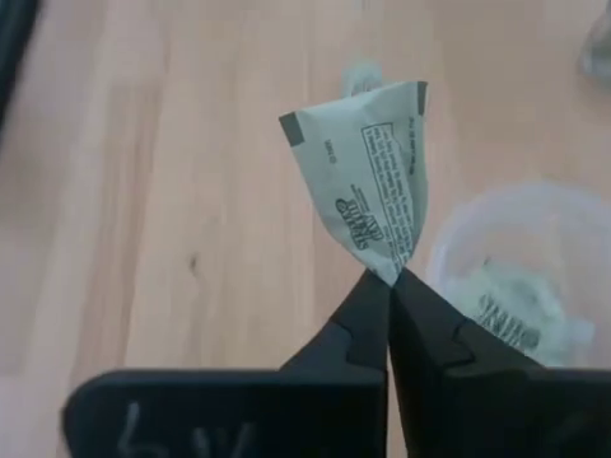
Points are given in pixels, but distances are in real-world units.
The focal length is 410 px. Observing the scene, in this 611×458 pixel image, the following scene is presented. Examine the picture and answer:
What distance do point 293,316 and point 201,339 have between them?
45mm

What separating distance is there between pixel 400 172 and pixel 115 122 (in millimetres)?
221

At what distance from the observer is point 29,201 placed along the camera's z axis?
235mm

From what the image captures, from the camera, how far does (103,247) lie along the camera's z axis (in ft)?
0.735

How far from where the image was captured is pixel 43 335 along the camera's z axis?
20.7 cm

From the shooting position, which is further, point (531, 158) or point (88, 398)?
point (531, 158)

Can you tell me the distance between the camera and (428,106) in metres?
0.259

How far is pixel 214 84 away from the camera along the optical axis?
0.882 feet

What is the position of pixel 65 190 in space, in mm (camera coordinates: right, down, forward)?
(-132, -22, 238)

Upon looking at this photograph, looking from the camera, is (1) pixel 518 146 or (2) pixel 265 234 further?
(1) pixel 518 146

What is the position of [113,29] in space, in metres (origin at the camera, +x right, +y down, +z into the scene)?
(-0.129, -0.135, 0.289)

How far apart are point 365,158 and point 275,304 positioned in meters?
0.134

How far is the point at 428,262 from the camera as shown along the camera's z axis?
0.703 feet

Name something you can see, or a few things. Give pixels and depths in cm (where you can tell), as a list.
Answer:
- clear plastic cup (559, 299)
- light green Stevia packet (367, 172): 9.2 cm

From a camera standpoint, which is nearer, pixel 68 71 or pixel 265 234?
pixel 265 234

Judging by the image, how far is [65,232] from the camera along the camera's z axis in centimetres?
22.8

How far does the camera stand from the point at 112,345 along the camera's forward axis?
20.4 cm

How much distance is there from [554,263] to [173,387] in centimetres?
23.4
